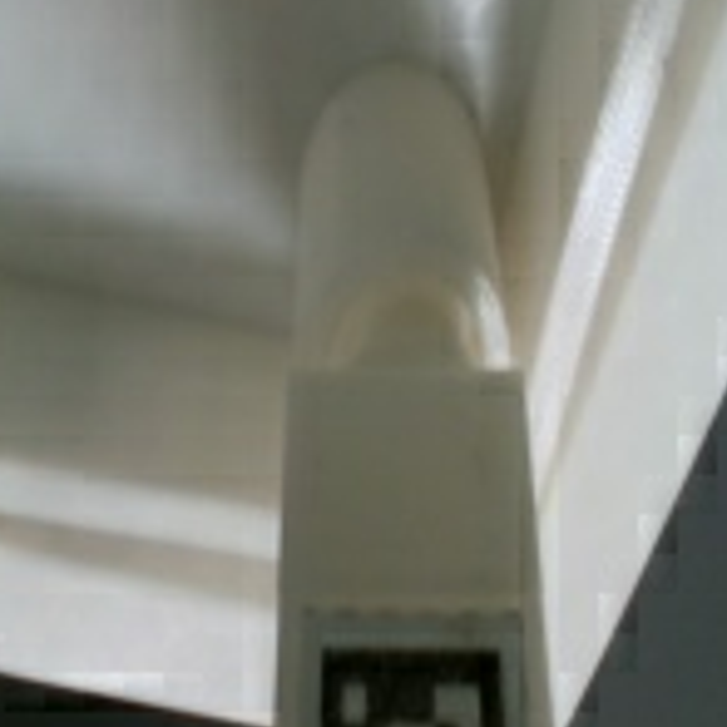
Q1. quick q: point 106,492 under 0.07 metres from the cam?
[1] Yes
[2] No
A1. 2

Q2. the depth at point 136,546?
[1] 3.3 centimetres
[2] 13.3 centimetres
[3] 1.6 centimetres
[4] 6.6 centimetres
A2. 2

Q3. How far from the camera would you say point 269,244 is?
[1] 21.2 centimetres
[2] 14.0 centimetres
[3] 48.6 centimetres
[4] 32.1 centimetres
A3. 2

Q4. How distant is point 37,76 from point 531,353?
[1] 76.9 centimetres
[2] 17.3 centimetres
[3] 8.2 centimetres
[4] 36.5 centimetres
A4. 3

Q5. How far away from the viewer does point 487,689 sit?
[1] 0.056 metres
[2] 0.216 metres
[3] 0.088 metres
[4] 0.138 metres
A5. 3

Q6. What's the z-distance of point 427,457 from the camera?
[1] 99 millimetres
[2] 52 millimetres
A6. 1

